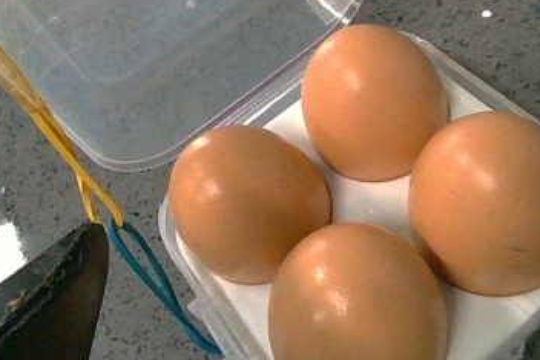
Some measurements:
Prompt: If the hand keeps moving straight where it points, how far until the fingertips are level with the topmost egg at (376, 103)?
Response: roughly 8.3cm

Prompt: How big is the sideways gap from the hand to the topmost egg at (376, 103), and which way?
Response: right by 1.4cm

